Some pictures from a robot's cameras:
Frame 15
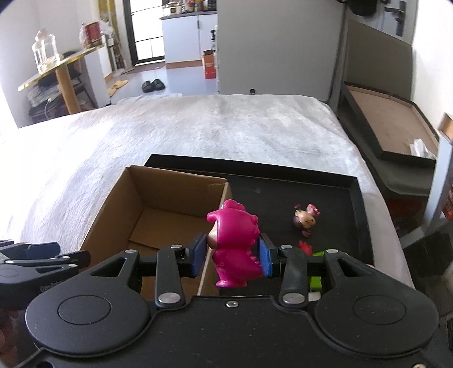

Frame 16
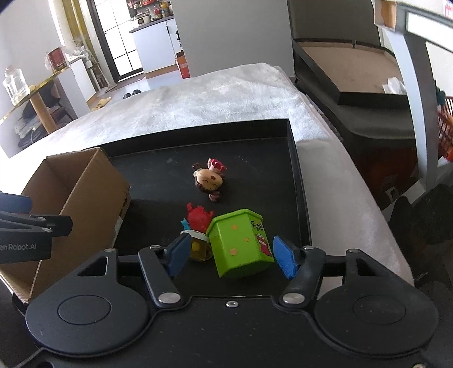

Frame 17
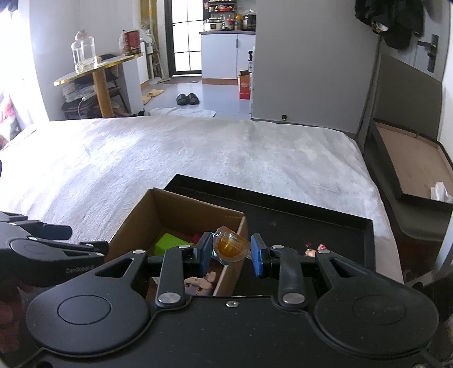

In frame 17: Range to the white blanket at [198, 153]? about 55 centimetres
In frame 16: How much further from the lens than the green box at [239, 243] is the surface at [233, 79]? about 33 centimetres
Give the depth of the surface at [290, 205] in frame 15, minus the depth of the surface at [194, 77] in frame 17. -237 centimetres
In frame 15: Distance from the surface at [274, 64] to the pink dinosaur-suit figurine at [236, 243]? about 152 centimetres
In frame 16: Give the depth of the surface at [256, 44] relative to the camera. about 122 centimetres
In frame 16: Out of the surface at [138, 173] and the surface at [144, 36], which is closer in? the surface at [138, 173]
